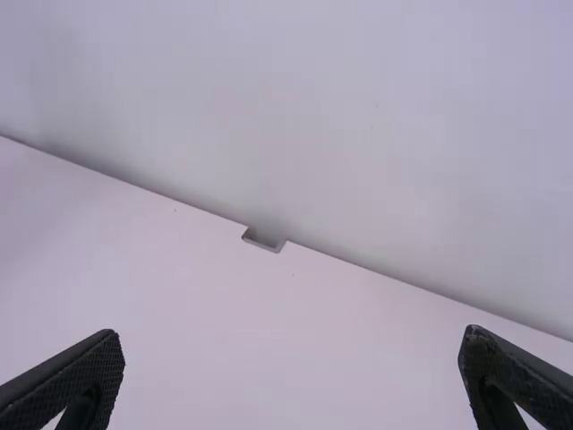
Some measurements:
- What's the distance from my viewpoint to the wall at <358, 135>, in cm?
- Around 41.9 centimetres
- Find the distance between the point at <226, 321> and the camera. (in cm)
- Around 43.2 centimetres
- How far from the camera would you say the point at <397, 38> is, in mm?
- Around 342 millimetres
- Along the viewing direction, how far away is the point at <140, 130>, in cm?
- Around 56.3 centimetres
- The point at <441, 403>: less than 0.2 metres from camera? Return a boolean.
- False
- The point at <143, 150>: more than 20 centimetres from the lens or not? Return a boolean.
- True
